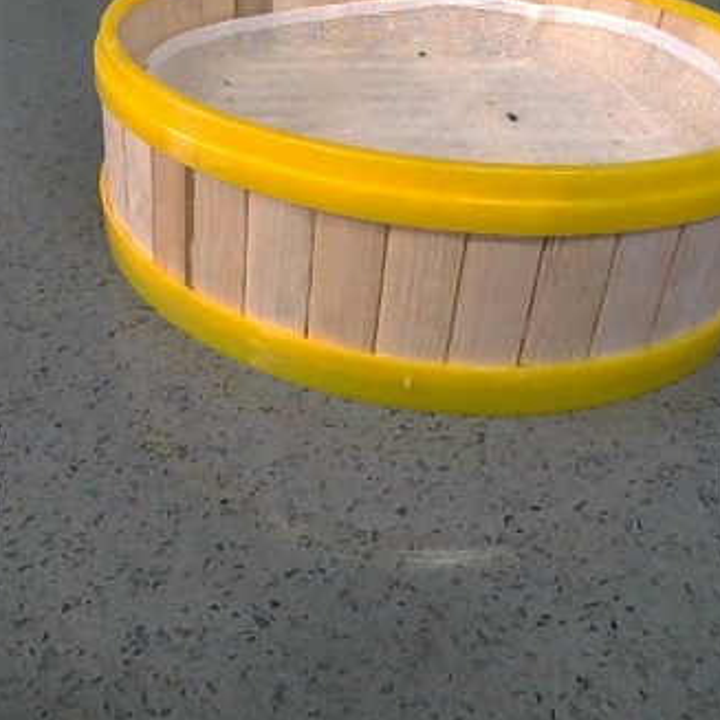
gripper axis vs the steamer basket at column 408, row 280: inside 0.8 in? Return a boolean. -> False
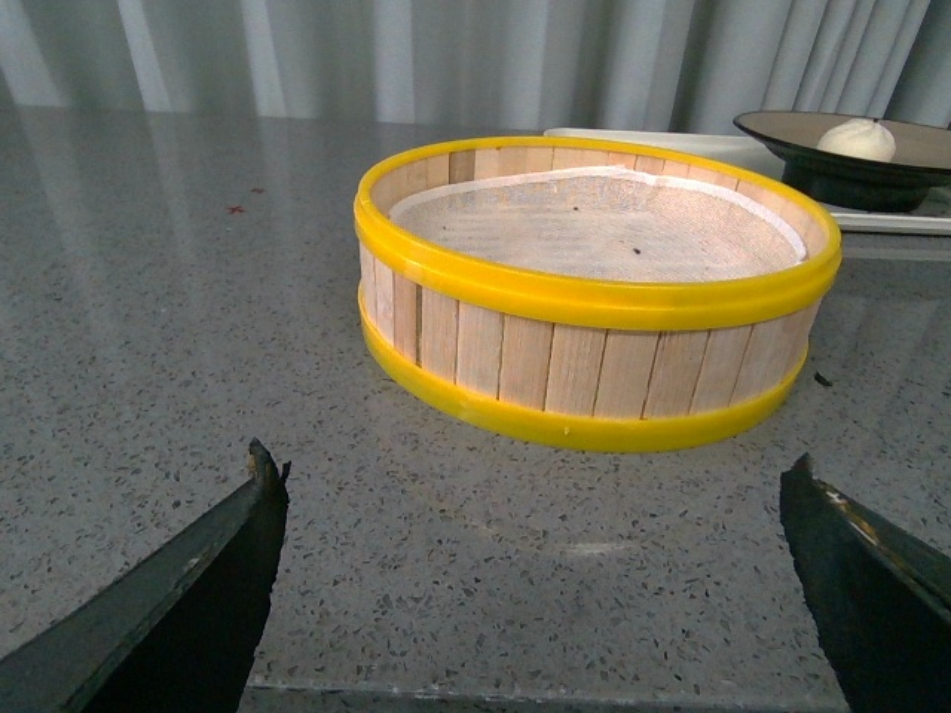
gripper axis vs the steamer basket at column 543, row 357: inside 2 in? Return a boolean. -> True
